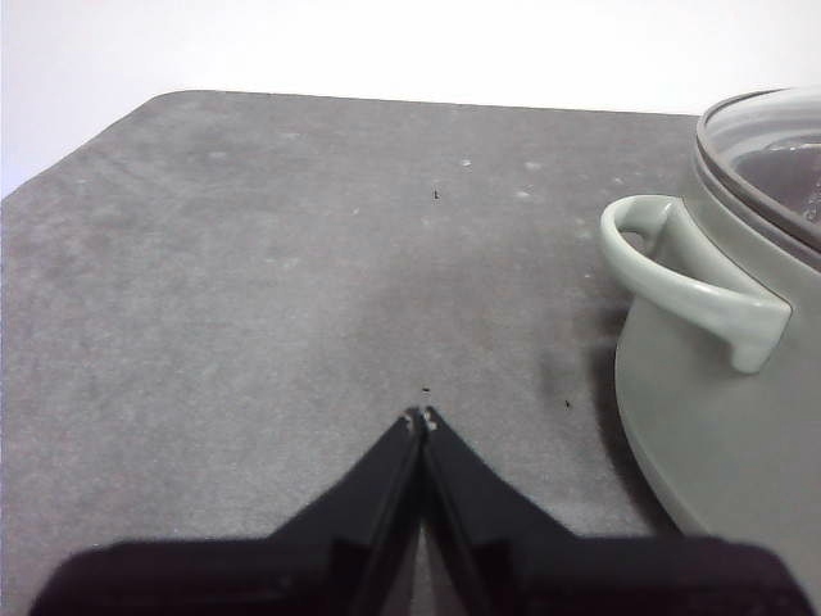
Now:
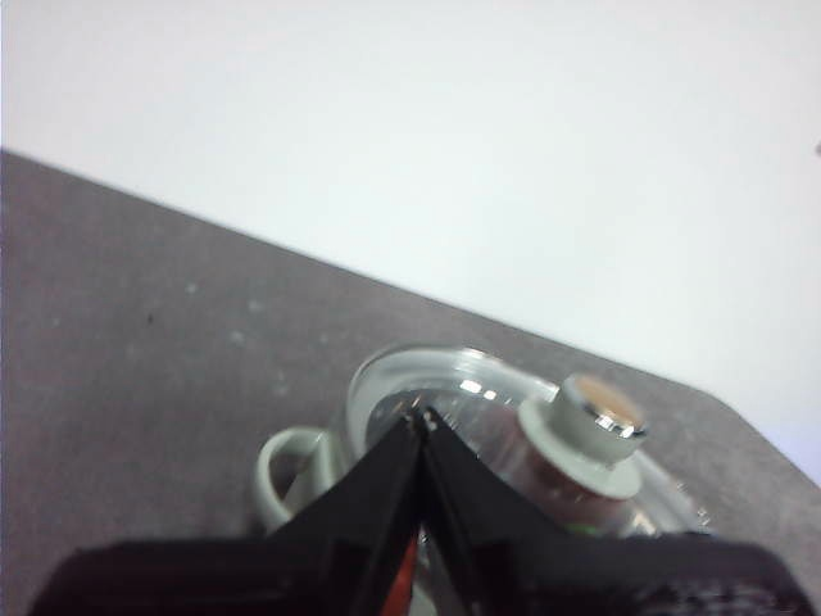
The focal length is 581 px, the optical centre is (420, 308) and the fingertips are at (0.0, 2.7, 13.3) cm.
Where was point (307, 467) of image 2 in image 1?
[661, 244]
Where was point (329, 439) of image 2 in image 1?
[683, 204]
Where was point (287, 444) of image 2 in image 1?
[629, 214]
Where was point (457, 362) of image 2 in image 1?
out of view
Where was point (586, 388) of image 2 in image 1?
out of view
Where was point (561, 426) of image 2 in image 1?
out of view
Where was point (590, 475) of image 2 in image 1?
out of view
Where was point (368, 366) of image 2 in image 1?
[712, 119]
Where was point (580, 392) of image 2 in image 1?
out of view
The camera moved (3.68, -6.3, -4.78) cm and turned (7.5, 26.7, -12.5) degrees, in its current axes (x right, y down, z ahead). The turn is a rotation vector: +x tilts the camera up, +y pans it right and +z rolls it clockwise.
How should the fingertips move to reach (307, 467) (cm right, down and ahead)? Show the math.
Match in image 1: (661, 244)
Lens distortion: small
With the camera's turn undone = (661, 244) rotated by (-7.5, -26.7, 12.5) degrees = (378, 344)
Disparity in y = 344 − 467 = -123 px
Pixels from centre = 344 − 308 = 36 px
Depth = (focal length × move down − pixels from centre × move ahead) / disparity = (581 × (-6.3) − 36 × (-4.78)) / (-123) = (-3660.3 − (-172.08)) / (-123) = -3488.22 / (-123) = 28.4 cm
Right of the camera = (x − centre x) × depth / focal length = (307 − 420) × 28.4 / 581 = -5.5 cm
Down from the camera = (y − centre y) × depth / focal length = (467 − 308) × 28.4 / 581 = 7.8 cm
From the fingertips = (right, down, depth) − fingertips = (-5.5, 7.8, 28.4) − (0.0, 2.7, 13.3) = (-5.5, 5.1, 15.1) cm
If I closed now, would that point be between the fingertips? no
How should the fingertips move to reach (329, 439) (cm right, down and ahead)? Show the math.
Match in image 1: (683, 204)
Lens distortion: small
With the camera's turn undone = (683, 204) rotated by (-7.5, -26.7, 12.5) degrees = (403, 313)
Disparity in y = 313 − 439 = -126 px
Pixels from centre = 313 − 308 = 5 px
Depth = (focal length × move down − pixels from centre × move ahead) / disparity = (581 × (-6.3) − 5 × (-4.78)) / (-126) = (-3660.3 − (-23.9)) / (-126) = -3636.4 / (-126) = 28.9 cm
Right of the camera = (x − centre x) × depth / focal length = (329 − 420) × 28.9 / 581 = -4.5 cm
Down from the camera = (y − centre y) × depth / focal length = (439 − 308) × 28.9 / 581 = 6.5 cm
From the fingertips = (right, down, depth) − fingertips = (-4.5, 6.5, 28.9) − (0.0, 2.7, 13.3) = (-4.5, 3.8, 15.6) cm
If I closed now, would that point be between the fingertips? no
